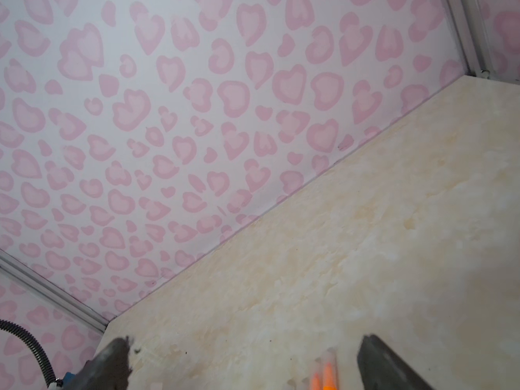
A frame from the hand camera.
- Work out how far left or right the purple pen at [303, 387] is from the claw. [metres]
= 0.076 to the right
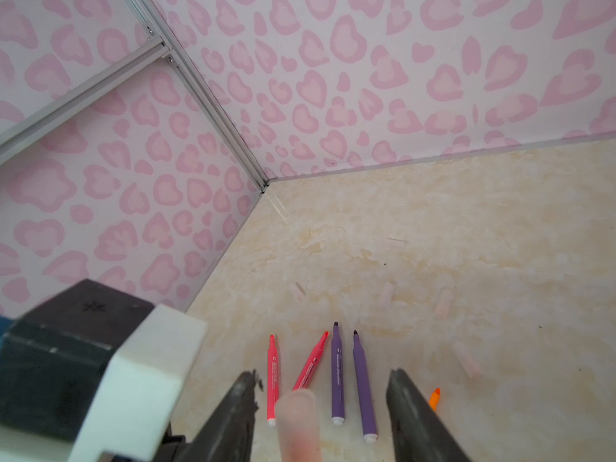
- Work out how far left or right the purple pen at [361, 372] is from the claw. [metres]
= 0.056 to the right
